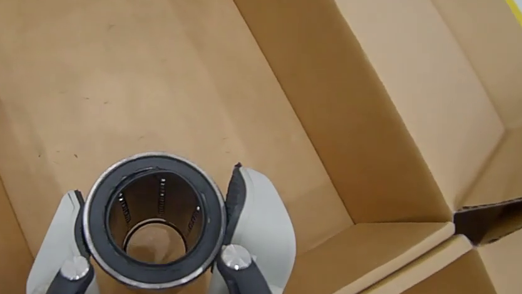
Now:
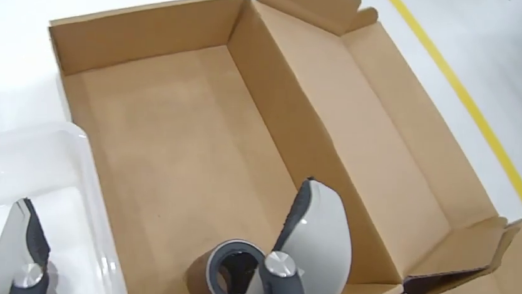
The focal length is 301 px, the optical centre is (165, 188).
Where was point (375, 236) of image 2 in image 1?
[413, 150]
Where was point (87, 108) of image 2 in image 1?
out of view
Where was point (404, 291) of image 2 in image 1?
[457, 232]
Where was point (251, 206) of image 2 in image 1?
[217, 127]
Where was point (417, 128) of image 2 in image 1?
out of view
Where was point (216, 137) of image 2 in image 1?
[157, 29]
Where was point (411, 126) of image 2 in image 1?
out of view
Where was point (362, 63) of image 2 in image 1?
out of view
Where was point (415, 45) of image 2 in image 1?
out of view
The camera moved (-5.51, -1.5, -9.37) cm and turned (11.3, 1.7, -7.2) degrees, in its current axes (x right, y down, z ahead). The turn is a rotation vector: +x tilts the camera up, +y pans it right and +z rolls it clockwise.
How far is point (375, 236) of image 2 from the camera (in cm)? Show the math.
In image 1: (413, 150)
Lens distortion: too large to triangulate
Depth by eye ≈ 24.1 cm
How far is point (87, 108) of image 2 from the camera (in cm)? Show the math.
In image 1: out of view, so can't triangulate
Depth by eye ≈ 31.7 cm
